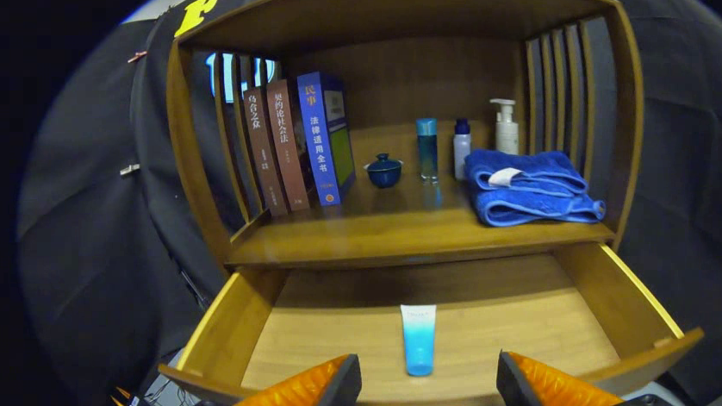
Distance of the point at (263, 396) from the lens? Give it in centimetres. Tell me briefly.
Roughly 8.3 centimetres.

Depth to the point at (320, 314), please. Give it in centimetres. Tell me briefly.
The depth is 37.4 centimetres.

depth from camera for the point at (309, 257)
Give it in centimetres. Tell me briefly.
That's 33.0 centimetres.

